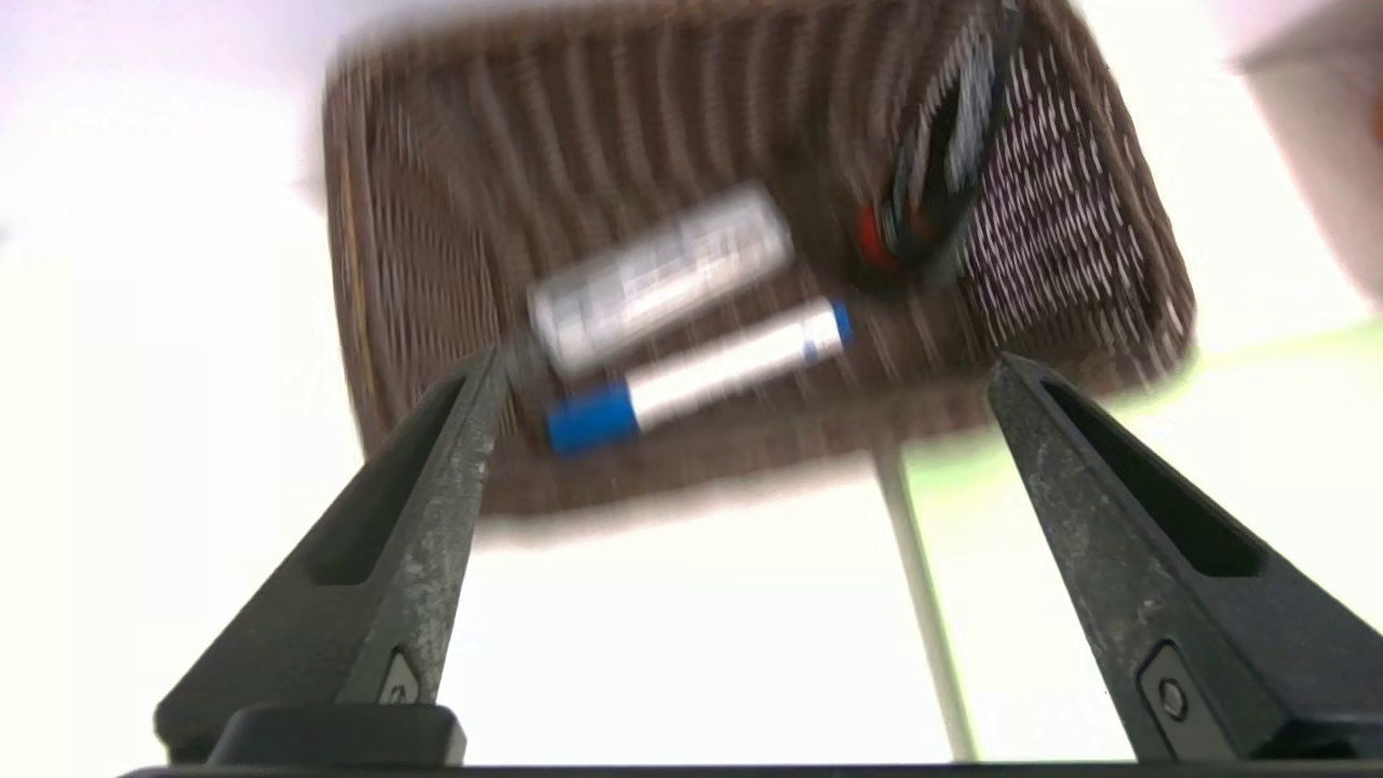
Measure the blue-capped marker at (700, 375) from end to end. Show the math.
Real span ≈ 15.8 cm
Endpoints: (549, 437), (848, 316)
Span in pixels = √((848 − 549)² + (437 − 316)²) = 323 px
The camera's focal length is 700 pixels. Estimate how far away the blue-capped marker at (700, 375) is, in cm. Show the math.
Depth = focal length × real span ÷ span in pixels = 700 × 15.8 ÷ 323 = 34.2 cm
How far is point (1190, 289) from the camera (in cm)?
25.2
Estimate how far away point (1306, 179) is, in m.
0.392
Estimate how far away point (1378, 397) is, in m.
0.350
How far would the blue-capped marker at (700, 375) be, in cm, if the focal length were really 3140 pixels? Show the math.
Depth = focal length × real span ÷ span in pixels = 3140 × 15.8 ÷ 323 = 153.6 cm
